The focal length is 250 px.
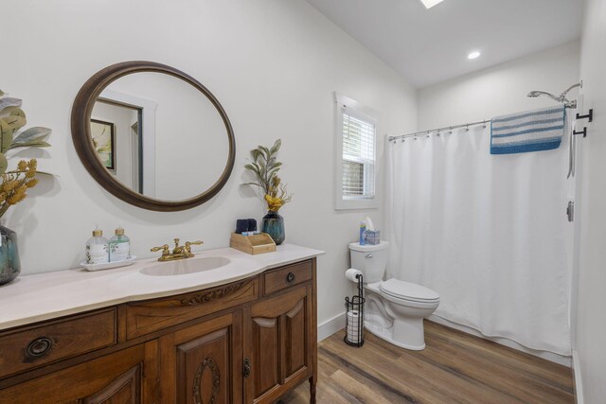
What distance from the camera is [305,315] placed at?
53.3 inches

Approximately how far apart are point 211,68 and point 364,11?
1.35 meters

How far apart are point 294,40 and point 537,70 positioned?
243 cm

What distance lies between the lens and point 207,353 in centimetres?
95

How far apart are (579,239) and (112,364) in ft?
8.13

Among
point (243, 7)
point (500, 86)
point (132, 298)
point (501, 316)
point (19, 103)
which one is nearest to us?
point (132, 298)

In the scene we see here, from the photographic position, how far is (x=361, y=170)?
8.26 ft

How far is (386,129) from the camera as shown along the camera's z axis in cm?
273

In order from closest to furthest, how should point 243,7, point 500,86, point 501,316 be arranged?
point 243,7 → point 501,316 → point 500,86

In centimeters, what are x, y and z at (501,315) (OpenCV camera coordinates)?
(164, 94, 205)

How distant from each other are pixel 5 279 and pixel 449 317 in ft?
9.54

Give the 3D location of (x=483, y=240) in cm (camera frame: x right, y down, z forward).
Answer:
(157, 34, 215)

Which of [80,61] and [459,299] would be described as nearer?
[80,61]

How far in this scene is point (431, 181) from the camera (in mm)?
2463

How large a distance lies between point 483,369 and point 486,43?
2.74m

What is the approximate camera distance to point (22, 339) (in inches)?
23.9

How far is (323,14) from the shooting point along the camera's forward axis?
6.62 ft

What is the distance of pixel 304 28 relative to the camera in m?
1.90

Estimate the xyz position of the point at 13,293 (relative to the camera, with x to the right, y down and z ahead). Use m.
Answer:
(-0.87, 0.28, 0.74)

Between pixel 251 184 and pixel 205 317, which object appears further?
pixel 251 184

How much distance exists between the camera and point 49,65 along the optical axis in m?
0.98

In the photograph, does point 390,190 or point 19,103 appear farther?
point 390,190

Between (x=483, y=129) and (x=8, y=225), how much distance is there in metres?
3.02
